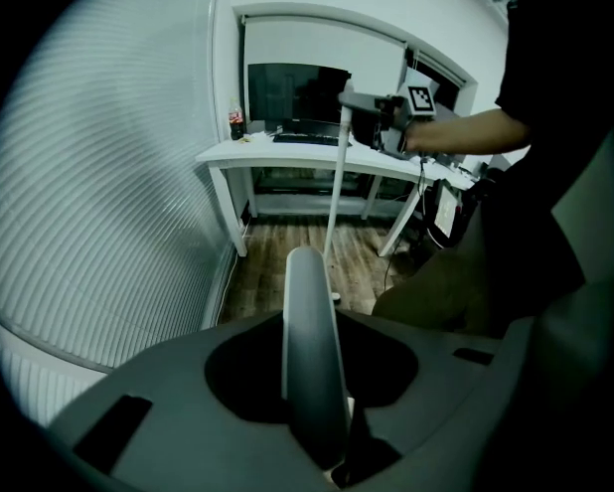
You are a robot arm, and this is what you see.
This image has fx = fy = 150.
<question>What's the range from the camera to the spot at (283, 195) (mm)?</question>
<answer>1542</answer>
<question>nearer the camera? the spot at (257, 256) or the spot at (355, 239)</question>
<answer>spot at (257, 256)</answer>
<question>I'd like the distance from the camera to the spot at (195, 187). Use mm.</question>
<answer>620</answer>
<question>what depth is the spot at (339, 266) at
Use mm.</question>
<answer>1096</answer>
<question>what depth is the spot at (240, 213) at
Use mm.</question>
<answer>1247</answer>
